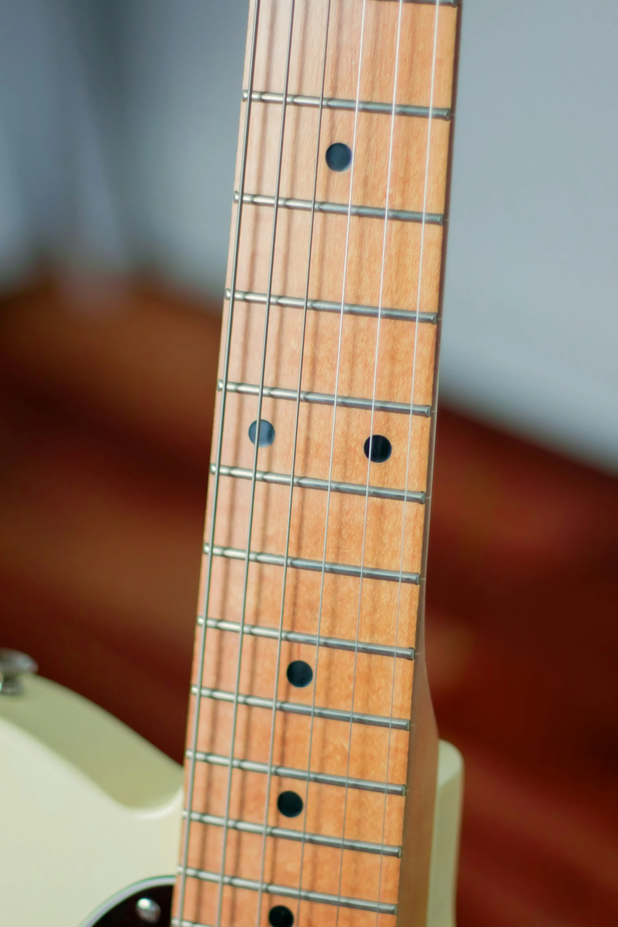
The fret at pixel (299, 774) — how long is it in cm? 5.4
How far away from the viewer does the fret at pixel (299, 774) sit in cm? 36.3
